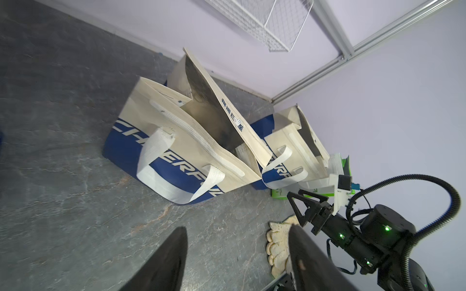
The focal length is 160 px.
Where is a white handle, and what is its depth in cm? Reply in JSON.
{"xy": [277, 184], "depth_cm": 49.9}
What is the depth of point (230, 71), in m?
0.70
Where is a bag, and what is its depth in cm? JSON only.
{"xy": [159, 144], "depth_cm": 20.9}
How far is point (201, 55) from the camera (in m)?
0.61
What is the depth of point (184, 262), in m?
0.09
